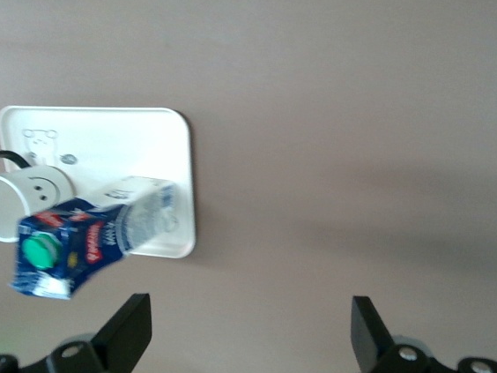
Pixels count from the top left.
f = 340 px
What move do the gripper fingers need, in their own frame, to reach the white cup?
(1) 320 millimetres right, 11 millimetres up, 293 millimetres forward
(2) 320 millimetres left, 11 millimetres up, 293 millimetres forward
2
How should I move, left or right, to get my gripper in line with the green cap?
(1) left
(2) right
1
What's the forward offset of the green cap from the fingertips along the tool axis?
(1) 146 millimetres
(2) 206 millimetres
1
